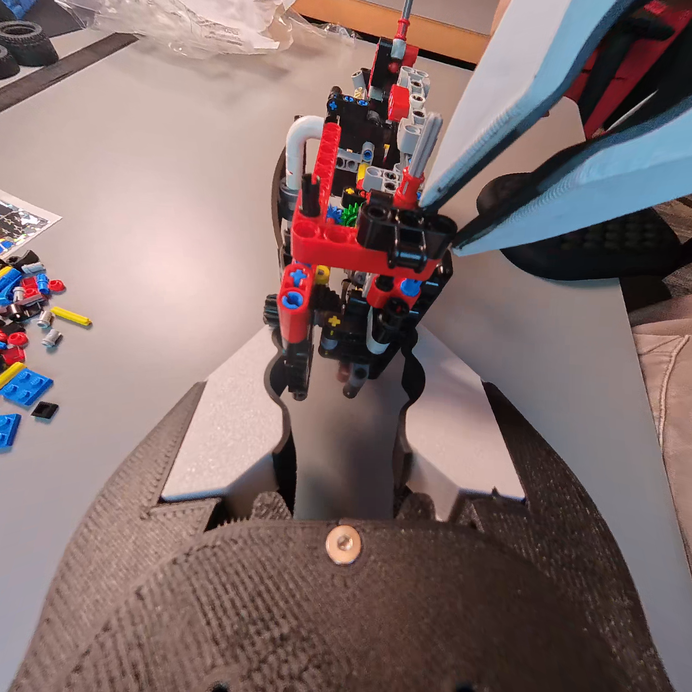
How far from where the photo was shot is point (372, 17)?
425mm

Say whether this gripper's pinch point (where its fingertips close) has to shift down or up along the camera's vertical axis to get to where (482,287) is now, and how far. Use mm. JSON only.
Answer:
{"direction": "up", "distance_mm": 33}

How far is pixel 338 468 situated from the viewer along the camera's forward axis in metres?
0.16

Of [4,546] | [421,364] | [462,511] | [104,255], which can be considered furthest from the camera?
[104,255]

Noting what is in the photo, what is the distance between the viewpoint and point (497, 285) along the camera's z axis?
0.24 metres

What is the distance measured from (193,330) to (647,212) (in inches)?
16.48

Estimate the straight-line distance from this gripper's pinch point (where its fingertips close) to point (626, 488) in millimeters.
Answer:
194

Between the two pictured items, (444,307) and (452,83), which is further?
(452,83)

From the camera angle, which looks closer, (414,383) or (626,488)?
(414,383)

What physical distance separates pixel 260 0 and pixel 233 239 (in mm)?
345

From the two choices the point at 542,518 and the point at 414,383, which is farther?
the point at 414,383

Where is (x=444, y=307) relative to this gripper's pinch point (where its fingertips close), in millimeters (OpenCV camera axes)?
(75, -15, 69)

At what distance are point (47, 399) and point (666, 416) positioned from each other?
0.38 metres

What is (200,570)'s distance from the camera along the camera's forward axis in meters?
0.05

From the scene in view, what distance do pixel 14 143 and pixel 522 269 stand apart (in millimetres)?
449

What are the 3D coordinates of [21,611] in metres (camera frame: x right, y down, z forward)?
(-0.132, 0.108, 0.118)

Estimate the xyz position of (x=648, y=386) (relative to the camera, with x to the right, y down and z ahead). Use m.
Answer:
(0.220, 0.029, 0.211)

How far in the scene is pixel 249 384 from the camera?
0.09 meters

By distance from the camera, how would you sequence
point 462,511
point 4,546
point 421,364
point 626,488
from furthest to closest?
point 626,488, point 4,546, point 421,364, point 462,511

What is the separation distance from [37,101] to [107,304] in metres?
0.27

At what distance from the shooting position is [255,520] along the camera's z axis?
0.05m

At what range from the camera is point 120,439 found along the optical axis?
153mm

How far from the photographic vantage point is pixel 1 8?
30.0 cm

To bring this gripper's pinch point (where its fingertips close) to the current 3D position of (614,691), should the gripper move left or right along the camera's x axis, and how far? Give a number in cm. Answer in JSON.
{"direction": "right", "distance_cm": 3.4}

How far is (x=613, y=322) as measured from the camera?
0.768ft

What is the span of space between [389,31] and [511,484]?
0.62m

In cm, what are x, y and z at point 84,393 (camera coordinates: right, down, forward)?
(-14.5, 2.6, 16.1)
